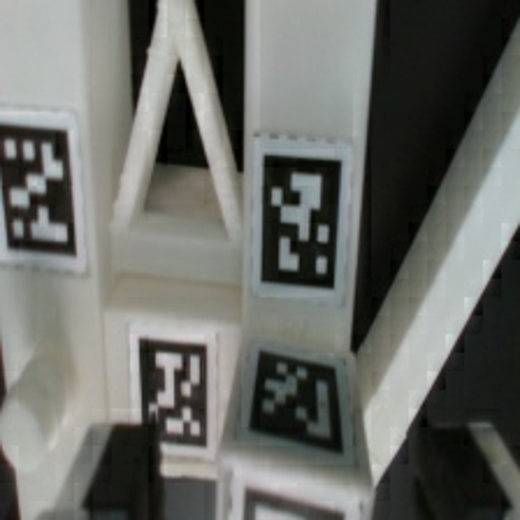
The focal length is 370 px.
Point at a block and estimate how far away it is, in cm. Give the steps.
Location: (293, 446)
Endpoints: (226, 429), (360, 429)
Size in the image = 360 − 226 = 134 px
Actual size ≈ 3.0 cm
Distance = focal length × actual size ÷ size in the image = 370 × 3.0 ÷ 134 = 8.3 cm
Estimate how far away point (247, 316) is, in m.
0.105
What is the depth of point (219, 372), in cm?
11.1
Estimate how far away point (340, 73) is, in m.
0.093
